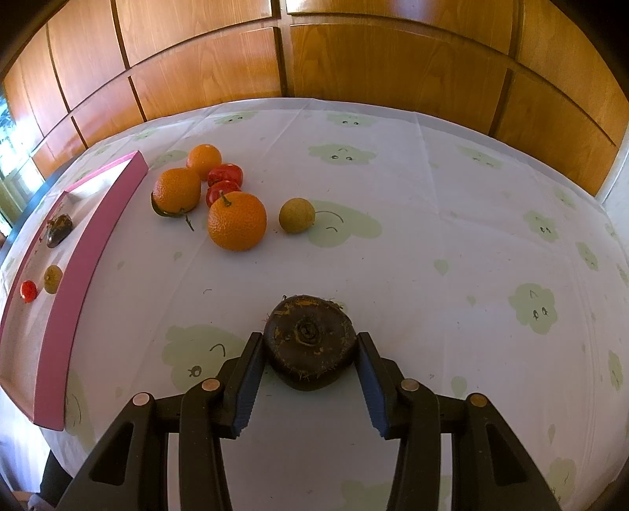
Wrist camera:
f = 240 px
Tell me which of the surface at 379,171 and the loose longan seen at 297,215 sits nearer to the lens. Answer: The loose longan seen at 297,215 is closer to the camera.
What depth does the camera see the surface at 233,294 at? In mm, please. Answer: Approximately 142mm.
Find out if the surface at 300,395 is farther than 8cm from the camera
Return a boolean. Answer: True
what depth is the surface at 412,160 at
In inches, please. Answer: The surface at 412,160 sits about 8.6in away.
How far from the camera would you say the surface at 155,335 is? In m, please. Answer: 0.127m or so.
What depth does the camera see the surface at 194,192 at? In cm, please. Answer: I'd say 16.9cm.
